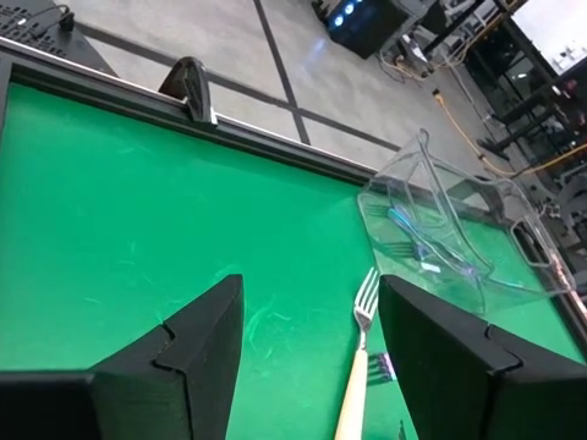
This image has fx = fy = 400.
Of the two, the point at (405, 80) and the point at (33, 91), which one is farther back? That's the point at (405, 80).
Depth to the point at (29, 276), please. Roughly 21.0 cm from the viewpoint.
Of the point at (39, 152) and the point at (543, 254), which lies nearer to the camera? That would be the point at (39, 152).
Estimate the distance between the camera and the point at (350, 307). Somewhere near 37.0 cm.
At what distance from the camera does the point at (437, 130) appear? Maybe 361.1 cm.
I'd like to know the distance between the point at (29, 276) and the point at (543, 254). 86.4 cm
